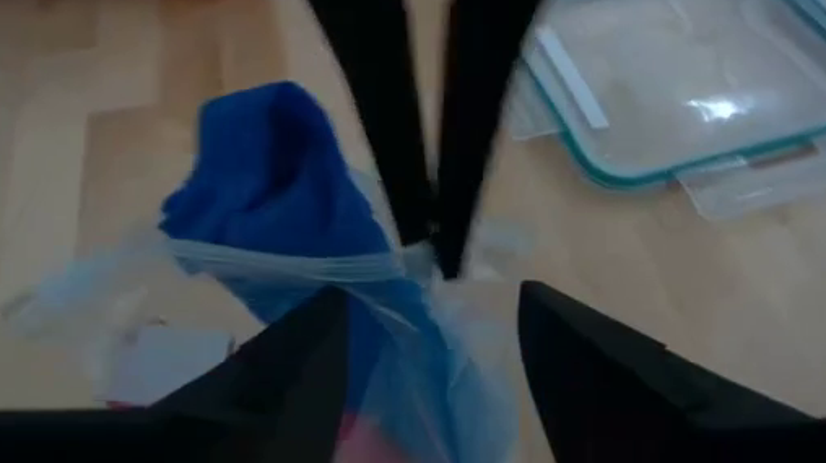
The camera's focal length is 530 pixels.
1. Hey, is the hand aimed at the bandage located at (293,205) to within about 2in? Return a boolean.
True
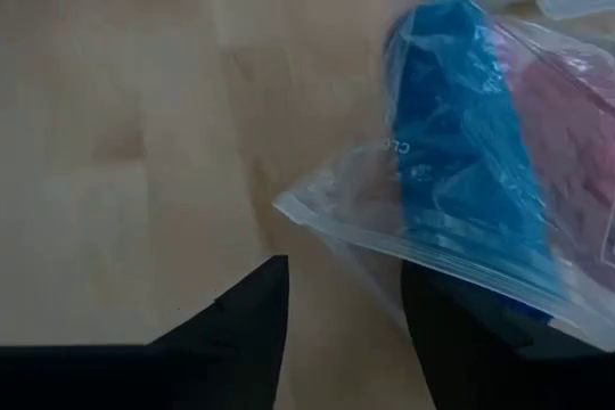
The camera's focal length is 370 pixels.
2. Hey, is the hand aimed at the blue bandage located at (467,147) to within about 1in? Return a boolean.
False
